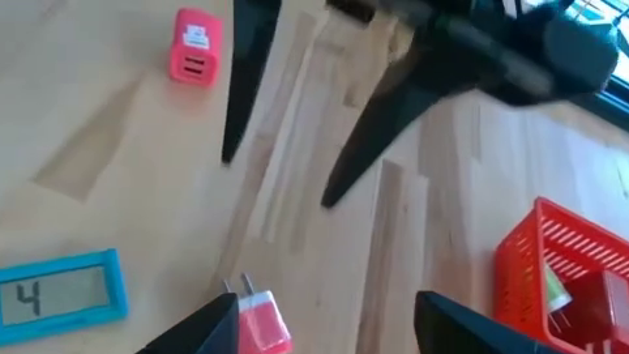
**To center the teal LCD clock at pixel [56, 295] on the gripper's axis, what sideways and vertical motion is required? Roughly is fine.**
13 centimeters left, 5 centimeters down

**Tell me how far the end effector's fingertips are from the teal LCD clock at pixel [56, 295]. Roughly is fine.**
roughly 16 centimeters

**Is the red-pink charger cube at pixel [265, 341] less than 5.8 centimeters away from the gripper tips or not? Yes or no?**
no

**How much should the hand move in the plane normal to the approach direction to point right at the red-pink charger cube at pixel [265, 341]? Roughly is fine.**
3 centimeters left, 7 centimeters down

